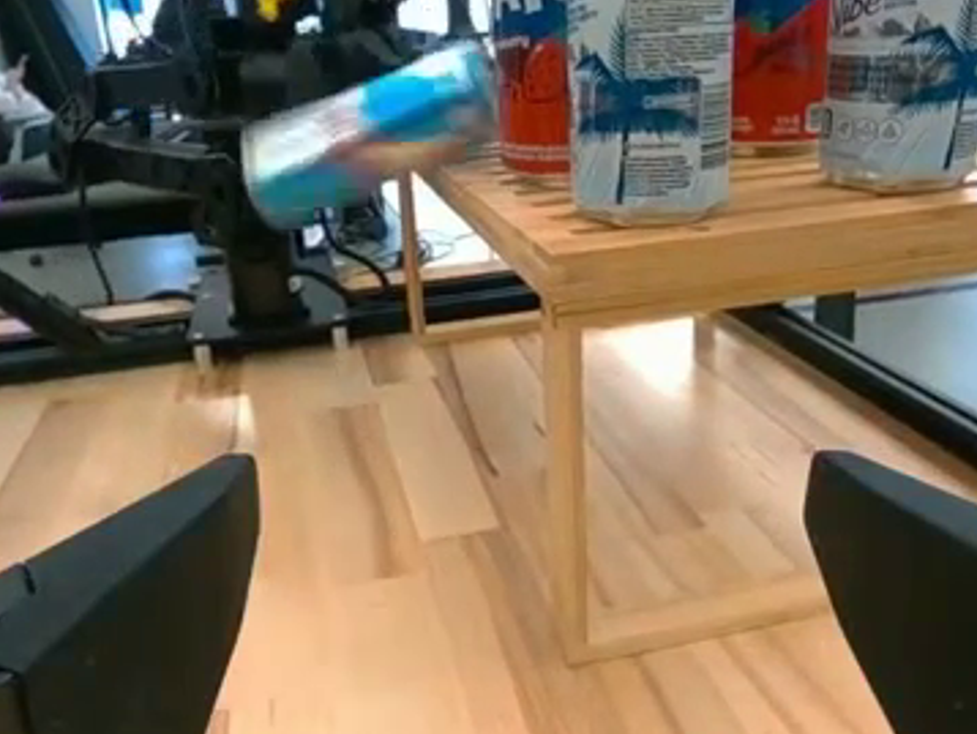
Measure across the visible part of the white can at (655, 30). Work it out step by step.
Actual size: about 5.3 cm
Edges: (569, 30), (730, 30)
Size in the image = 730 - 569 = 161 px
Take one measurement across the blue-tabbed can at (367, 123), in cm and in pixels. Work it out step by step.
Actual size: about 5.7 cm
Edges: (353, 87), (389, 178)
Size in the image = sqrt((389 - 353)^2 + (178 - 87)^2) = 98 px
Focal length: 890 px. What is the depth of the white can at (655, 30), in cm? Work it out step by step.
Distance from the camera = focal length * actual size / size in the image = 890 * 5.3 / 161 = 29.3 cm
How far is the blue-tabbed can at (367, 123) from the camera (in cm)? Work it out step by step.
Distance from the camera = focal length * actual size / size in the image = 890 * 5.7 / 98 = 51.8 cm
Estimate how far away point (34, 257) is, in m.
1.094
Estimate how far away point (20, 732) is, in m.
0.060
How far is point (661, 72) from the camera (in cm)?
29.1
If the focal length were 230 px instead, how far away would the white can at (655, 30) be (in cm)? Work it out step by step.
Distance from the camera = focal length * actual size / size in the image = 230 * 5.3 / 161 = 7.6 cm
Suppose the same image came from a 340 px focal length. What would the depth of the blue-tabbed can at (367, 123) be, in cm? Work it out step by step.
Distance from the camera = focal length * actual size / size in the image = 340 * 5.7 / 98 = 19.8 cm
